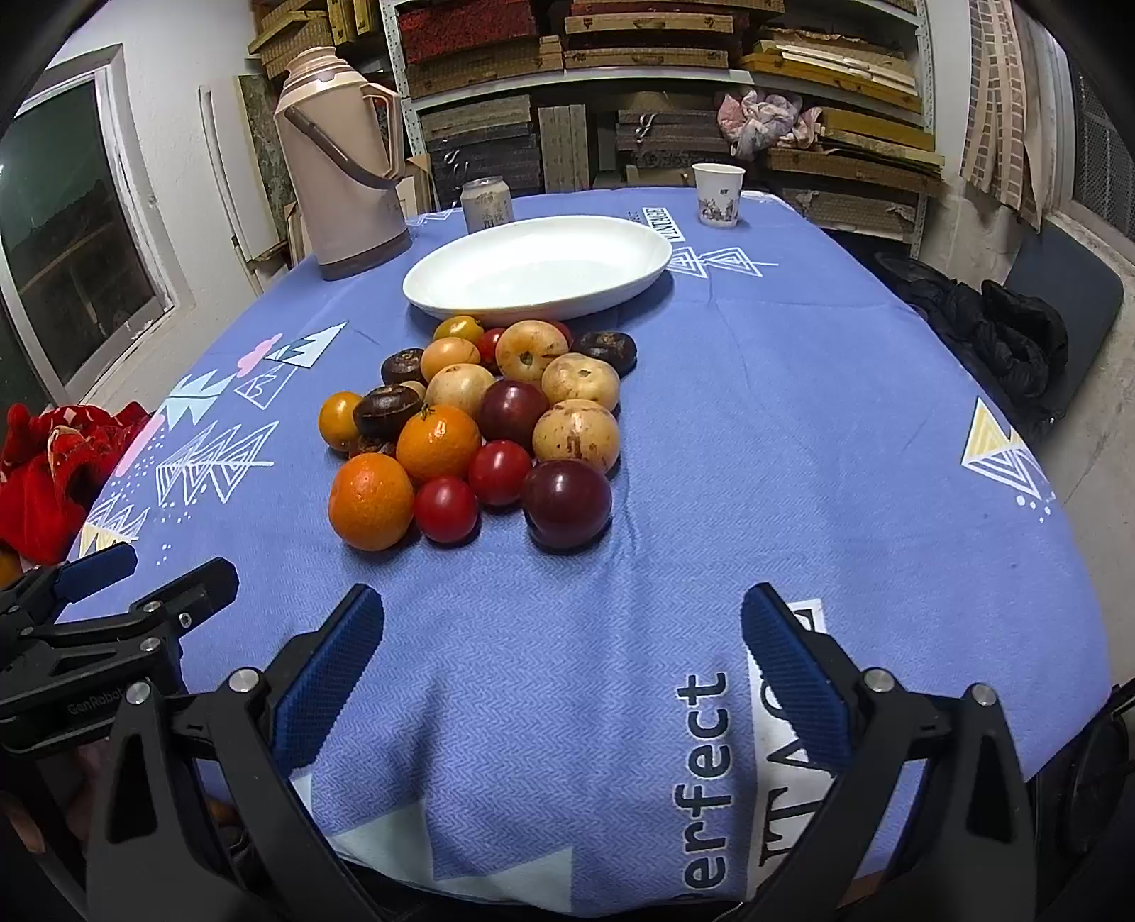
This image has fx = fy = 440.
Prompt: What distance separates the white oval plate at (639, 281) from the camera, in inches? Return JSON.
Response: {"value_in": 12.1}

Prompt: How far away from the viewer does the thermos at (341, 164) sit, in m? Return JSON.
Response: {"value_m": 0.423}

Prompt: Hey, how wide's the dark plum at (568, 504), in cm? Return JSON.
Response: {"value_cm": 3.8}

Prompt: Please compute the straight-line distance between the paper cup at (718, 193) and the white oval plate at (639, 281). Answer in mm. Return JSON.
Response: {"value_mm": 305}

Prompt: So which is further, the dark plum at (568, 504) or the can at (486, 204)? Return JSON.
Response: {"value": "can"}

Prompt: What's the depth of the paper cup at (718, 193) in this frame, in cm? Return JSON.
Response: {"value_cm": 46.4}

